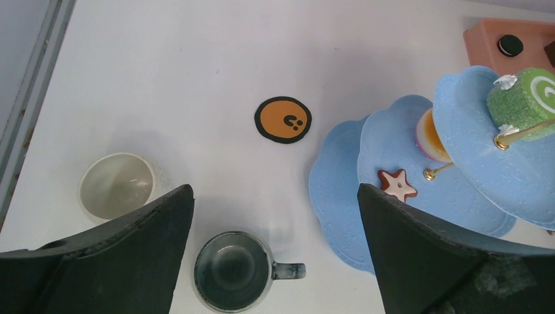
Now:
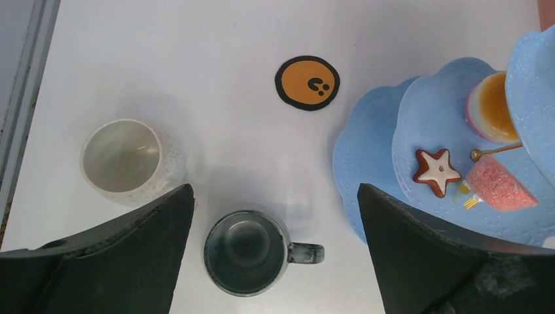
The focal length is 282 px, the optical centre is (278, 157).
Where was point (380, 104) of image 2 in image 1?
[347, 136]
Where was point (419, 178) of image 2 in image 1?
hidden
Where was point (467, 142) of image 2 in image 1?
[420, 163]
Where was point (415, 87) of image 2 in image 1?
[373, 119]
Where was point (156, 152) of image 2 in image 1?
[146, 184]
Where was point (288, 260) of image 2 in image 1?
[273, 277]
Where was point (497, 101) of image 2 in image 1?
hidden
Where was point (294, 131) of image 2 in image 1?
[273, 162]
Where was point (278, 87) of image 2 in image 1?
[257, 123]
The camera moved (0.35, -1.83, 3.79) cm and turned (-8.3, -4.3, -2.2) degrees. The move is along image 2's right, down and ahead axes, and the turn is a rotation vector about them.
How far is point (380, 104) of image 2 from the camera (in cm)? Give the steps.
Match in image 1: (347, 136)
Lens distortion: small
With the camera's turn undone = (347, 136) rotated by (8.3, 4.3, 2.2) degrees = (373, 96)
Disparity in y = 96 − 104 = -8 px, too small to triangulate
Depth ≈ 38.3 cm
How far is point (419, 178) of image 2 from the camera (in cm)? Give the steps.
Match in image 1: hidden, so can't triangulate
Depth ≈ 26.3 cm
